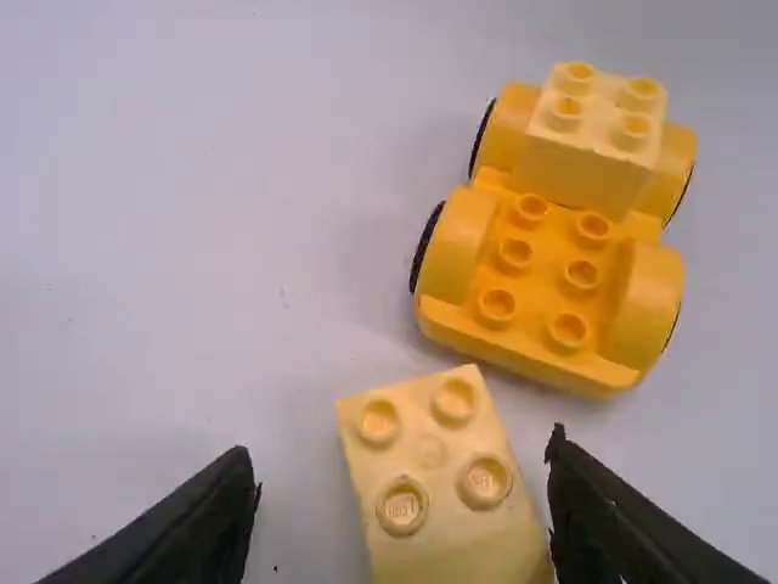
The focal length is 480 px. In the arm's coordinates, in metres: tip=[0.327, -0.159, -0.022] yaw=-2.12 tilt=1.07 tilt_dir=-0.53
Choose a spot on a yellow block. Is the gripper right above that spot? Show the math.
Yellow block: pixel (447, 487)
Spot straight below the gripper: (401, 469)
Error right in the picture ≈ 0.008 m
Error up in the picture ≈ -0.004 m
Picture right, in the arm's axes = (cos(yaw), sin(yaw)) = (cos(-2.12), sin(-2.12)) = (-0.522, -0.853)
Picture up, in the arm's axes = (-sin(yaw), cos(yaw)) = (0.853, -0.522)
Move = error right * picture right + error up * picture up = 0.008 * (-0.522, -0.853) + (-0.004) * (0.853, -0.522) = (-0.008, -0.005) m
Goal = tip + move = (0.327, -0.159) + (-0.008, -0.005) = (0.319, -0.164) m
Length of the move = sqrt((-0.008)^2 + (-0.005)^2) = 0.009 m
Lined up (within 0.02 m)? 0.009 < 0.02, so yes
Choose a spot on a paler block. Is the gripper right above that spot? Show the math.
Paler block: pixel (592, 135)
Spot straight below the gripper: (401, 469)
Error right in the picture ≈ 0.048 m
Error up in the picture ≈ 0.073 m
Picture right, in the arm's axes = (cos(yaw), sin(yaw)) = (cos(-2.12), sin(-2.12)) = (-0.522, -0.853)
Picture up, in the arm's axes = (-sin(yaw), cos(yaw)) = (0.853, -0.522)
Move = error right * picture right + error up * picture up = 0.048 * (-0.522, -0.853) + 0.073 * (0.853, -0.522) = (0.037, -0.079) m
Goal = tip + move = (0.327, -0.159) + (0.037, -0.079) = (0.364, -0.238) m
Length of the move = sqrt(0.037^2 + (-0.079)^2) = 0.087 m
Lined up (within 0.02 m)? 0.087 >= 0.02, so no
